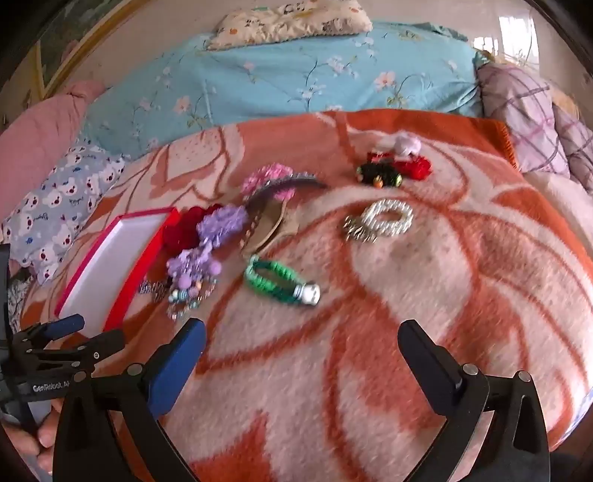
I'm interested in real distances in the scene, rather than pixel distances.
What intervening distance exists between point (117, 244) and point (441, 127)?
34.11 inches

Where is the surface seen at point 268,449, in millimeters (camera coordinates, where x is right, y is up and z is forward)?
(-21, -148, 113)

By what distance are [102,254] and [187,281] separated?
0.297 m

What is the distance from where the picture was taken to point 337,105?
555 mm

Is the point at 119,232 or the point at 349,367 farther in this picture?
the point at 119,232

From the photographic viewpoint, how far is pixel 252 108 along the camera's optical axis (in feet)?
1.849

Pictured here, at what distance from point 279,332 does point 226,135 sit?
1.899 feet

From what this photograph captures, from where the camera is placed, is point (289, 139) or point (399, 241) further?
point (289, 139)

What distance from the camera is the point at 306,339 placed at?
18.3cm

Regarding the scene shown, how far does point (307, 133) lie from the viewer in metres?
0.568

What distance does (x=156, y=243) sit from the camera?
0.348 meters

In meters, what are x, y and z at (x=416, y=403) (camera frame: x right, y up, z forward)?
(0.091, -0.123, 0.125)

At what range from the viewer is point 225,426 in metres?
0.127

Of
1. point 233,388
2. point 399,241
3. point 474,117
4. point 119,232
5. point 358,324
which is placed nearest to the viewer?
point 233,388

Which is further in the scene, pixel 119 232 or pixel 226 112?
pixel 226 112

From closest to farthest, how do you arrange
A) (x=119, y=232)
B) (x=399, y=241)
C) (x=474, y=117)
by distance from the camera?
(x=399, y=241) → (x=119, y=232) → (x=474, y=117)

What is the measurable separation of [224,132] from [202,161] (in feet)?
0.362

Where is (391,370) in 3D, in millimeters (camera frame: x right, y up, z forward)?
(75, -102, 149)

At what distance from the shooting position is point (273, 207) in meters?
0.330

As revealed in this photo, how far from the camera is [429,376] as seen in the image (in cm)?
6.6

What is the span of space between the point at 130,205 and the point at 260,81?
1.604 feet

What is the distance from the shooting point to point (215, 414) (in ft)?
0.444

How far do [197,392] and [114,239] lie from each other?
0.421 metres
